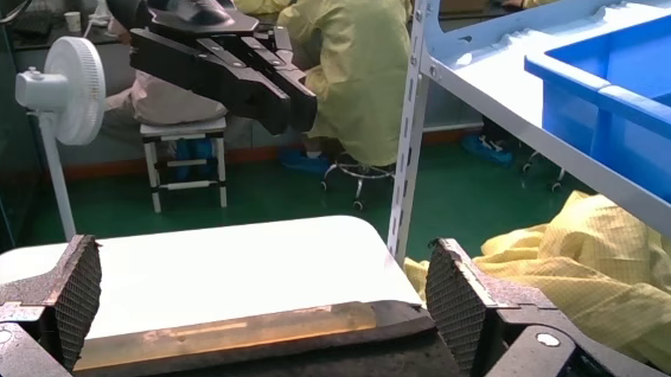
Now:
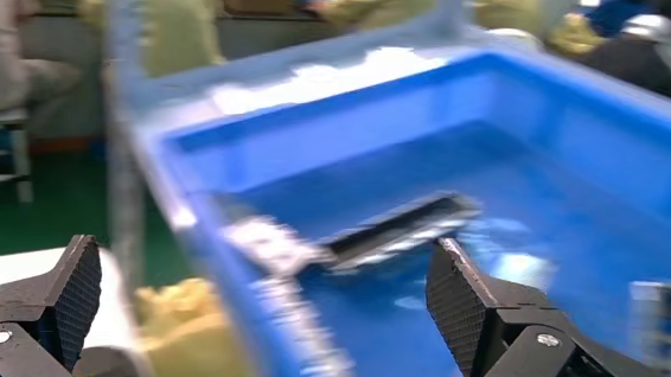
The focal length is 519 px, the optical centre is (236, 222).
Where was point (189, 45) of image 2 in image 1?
[388, 46]
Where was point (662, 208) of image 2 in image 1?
out of view
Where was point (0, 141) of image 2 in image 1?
[202, 151]
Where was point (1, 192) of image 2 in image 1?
[200, 198]
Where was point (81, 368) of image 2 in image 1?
[378, 316]
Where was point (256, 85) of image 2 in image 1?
[561, 31]
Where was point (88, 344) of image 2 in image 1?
[373, 299]
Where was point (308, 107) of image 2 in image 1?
out of view
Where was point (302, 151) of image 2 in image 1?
out of view
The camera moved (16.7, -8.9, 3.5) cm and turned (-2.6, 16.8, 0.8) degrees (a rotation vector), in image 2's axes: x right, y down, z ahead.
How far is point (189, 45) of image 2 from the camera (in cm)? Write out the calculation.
Same point in image 1: (388, 46)
Lens distortion: small
Corrected for the turn = (388, 46) rotated by (2.6, -16.8, -0.8) degrees = (230, 26)
Shift in x = 230 − 189 = 41 px
Pixels from centre = 230 − 236 = -6 px
Depth = (focal length × move right − pixels from centre × move ahead) / shift = (519 × 16.7 − (-6) × 3.5) / 41 = (8667.3 − (-21)) / 41 = 8688.3 / 41 = 211.9 cm
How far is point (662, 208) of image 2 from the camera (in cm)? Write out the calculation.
Same point in image 1: out of view, so can't triangulate
Depth ≈ 39.1 cm
